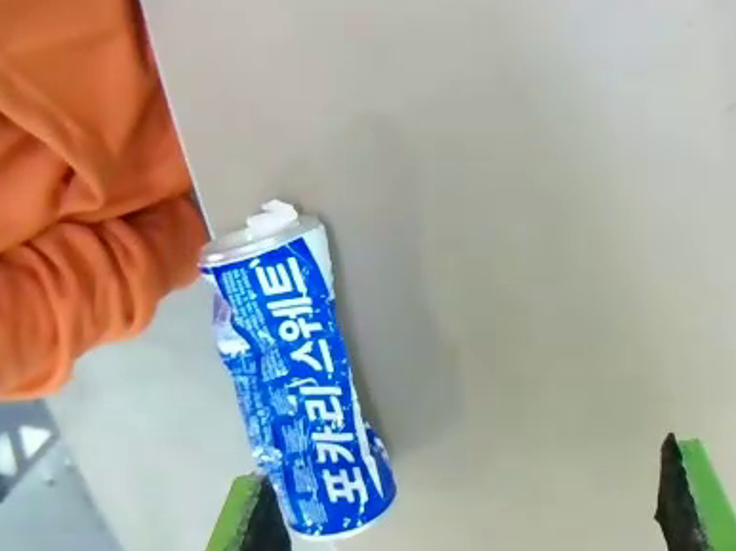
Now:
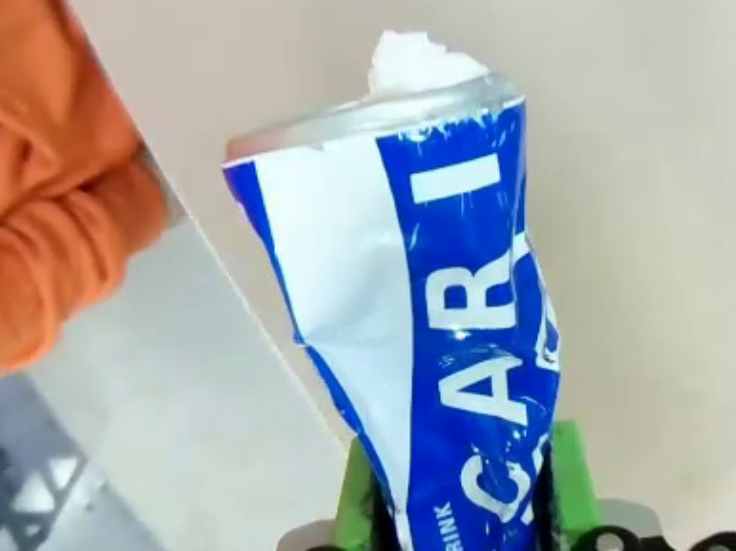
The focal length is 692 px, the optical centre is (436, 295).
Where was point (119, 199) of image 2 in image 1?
[161, 235]
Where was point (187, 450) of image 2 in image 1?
[162, 452]
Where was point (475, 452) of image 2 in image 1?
moved
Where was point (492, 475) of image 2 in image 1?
moved
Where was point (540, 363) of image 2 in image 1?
moved
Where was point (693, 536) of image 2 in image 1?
out of view
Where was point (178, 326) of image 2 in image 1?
[178, 328]
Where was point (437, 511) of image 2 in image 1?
moved
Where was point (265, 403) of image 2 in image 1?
hidden
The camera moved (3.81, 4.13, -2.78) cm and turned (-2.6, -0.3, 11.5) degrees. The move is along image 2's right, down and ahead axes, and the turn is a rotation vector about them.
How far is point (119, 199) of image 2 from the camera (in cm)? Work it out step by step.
Same point in image 1: (161, 235)
Lens distortion: too large to triangulate
Estimated depth ≈ 40.8 cm
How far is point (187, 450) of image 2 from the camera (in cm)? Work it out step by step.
Same point in image 1: (162, 452)
Lens distortion: too large to triangulate
Estimated depth ≈ 142.5 cm
